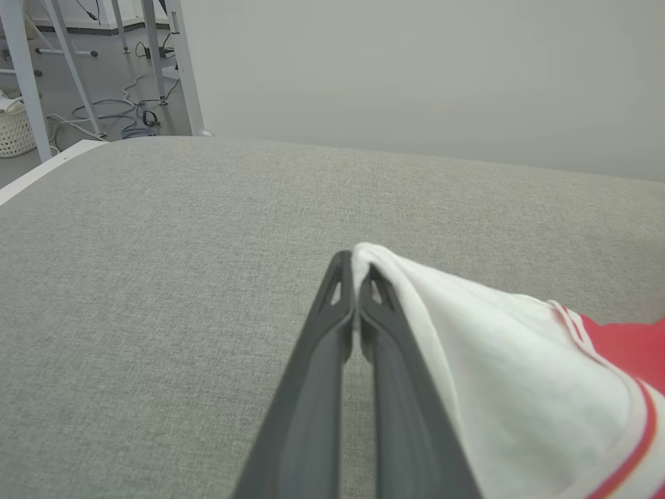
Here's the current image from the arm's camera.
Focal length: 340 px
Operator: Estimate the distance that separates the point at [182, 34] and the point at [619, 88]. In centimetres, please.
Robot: 75.0
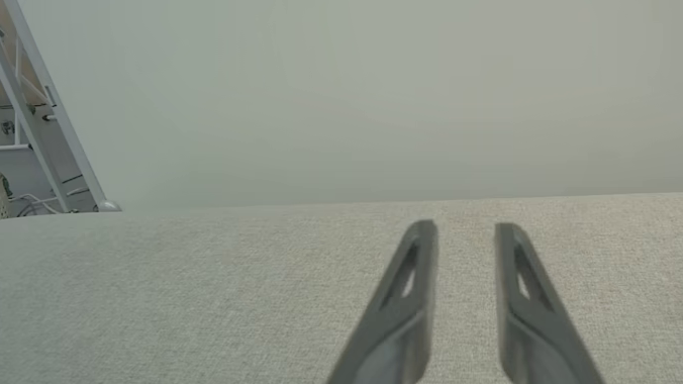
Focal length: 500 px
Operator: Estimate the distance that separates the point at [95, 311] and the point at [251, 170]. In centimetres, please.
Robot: 44.4
